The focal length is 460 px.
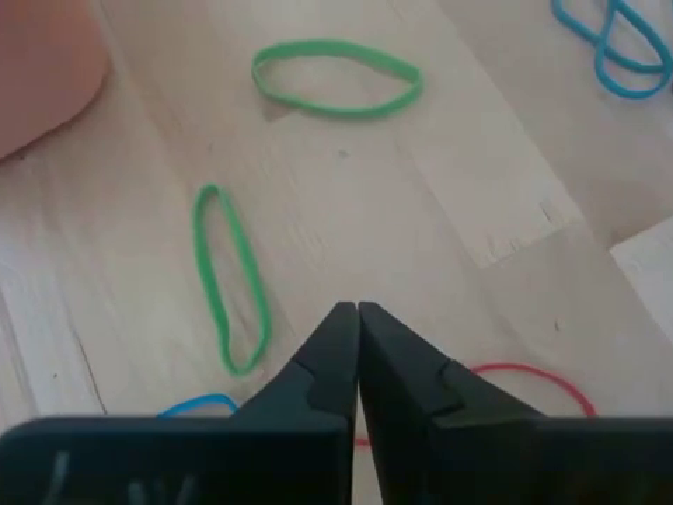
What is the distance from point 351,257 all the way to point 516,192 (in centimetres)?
7.1

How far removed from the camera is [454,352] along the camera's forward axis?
6.91 inches

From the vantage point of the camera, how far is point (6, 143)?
0.626 ft

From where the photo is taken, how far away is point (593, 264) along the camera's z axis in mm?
178

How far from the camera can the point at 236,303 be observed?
18.5cm

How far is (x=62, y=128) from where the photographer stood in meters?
0.21

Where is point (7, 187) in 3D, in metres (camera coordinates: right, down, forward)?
(-0.154, -0.031, 0.205)

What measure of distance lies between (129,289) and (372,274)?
103mm

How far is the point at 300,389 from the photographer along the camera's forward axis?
6.5 cm

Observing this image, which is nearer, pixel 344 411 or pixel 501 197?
pixel 344 411

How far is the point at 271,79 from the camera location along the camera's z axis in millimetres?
205

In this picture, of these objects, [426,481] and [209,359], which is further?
[209,359]

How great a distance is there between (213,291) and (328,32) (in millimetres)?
127

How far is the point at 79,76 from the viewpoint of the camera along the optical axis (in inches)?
7.33

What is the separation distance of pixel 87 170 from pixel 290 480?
0.21 m

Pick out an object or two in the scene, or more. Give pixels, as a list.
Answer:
- green band (232,281)

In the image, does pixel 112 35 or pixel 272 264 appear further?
pixel 112 35

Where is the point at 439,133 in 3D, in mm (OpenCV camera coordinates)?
(43, -50, 193)
